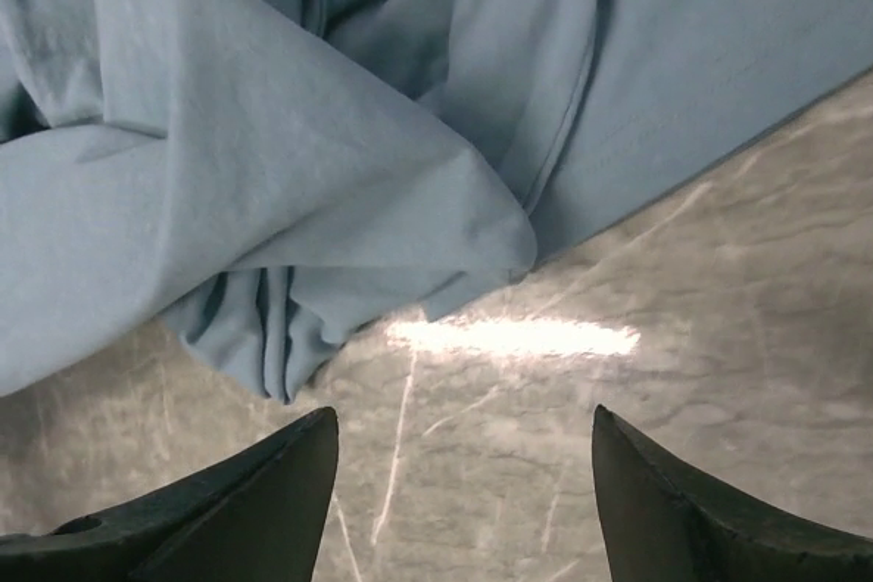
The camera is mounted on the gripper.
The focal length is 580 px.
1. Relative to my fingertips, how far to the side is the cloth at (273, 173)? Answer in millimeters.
That's 54 millimeters to the left.
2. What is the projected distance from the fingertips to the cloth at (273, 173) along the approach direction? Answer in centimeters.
6.0 centimeters or so.
